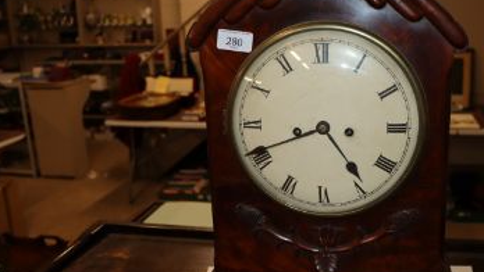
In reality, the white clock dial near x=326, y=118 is 210 mm wide.
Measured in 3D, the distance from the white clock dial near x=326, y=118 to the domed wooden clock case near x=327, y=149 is 35 mm.
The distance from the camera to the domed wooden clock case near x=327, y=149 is 888 mm.
